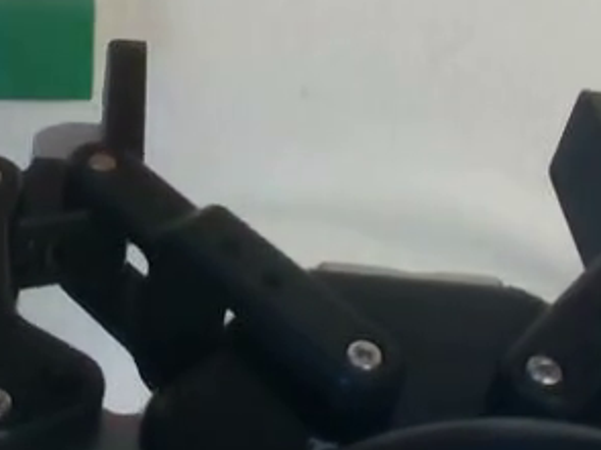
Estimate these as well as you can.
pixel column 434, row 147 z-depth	69 cm.
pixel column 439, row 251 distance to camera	74 cm.
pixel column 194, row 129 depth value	65 cm.
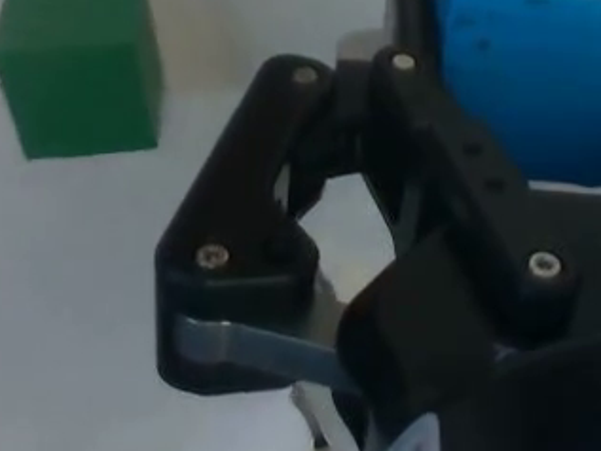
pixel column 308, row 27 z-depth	46 cm.
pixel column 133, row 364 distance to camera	59 cm.
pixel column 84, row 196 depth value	52 cm.
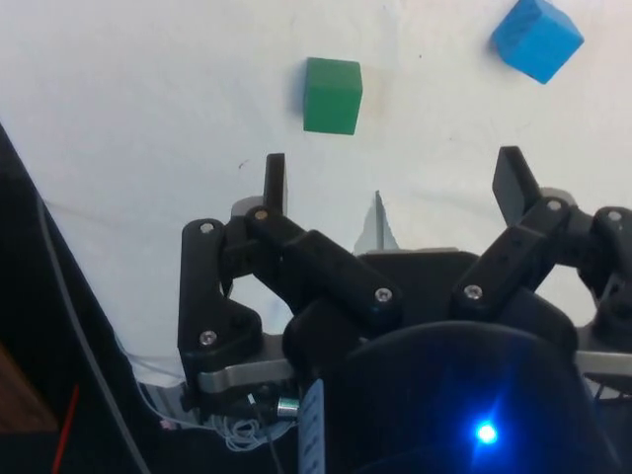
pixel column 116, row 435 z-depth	113 cm.
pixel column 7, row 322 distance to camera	121 cm.
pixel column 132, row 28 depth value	55 cm.
